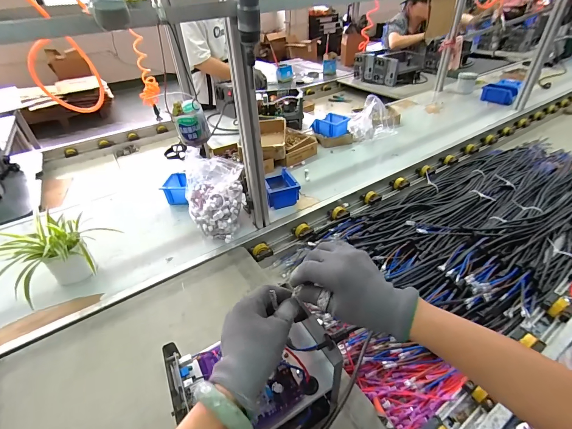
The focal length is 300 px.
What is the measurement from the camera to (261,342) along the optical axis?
1.017ft

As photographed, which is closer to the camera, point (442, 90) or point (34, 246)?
point (34, 246)

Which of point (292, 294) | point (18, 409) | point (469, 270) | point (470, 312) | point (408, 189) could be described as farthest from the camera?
point (408, 189)

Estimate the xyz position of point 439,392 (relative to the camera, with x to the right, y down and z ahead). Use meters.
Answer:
(0.293, 0.339, 0.562)

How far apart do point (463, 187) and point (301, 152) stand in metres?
0.614

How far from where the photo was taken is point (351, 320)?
0.336 m

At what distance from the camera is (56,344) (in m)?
0.620

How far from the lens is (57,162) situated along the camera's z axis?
1.402 metres

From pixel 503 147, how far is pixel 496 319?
100.8 centimetres

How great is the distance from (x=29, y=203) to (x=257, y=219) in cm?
102.4

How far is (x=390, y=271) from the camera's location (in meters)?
0.791

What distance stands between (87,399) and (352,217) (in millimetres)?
779

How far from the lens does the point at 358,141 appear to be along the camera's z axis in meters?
1.279

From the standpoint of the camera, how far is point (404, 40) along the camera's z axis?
6.860 ft

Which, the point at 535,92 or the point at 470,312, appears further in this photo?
the point at 535,92

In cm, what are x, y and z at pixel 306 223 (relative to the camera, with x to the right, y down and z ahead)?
(6.6, 2.8, 93.1)

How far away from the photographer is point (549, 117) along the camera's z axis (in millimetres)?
1549

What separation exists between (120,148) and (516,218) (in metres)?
1.732

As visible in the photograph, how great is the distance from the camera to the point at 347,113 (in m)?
1.812

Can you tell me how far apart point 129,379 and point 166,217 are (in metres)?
0.505

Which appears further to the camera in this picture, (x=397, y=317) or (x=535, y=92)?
(x=535, y=92)

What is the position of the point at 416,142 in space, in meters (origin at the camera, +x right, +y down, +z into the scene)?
(0.571, -0.317, 1.289)

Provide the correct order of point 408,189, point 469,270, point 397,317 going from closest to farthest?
point 397,317 < point 469,270 < point 408,189
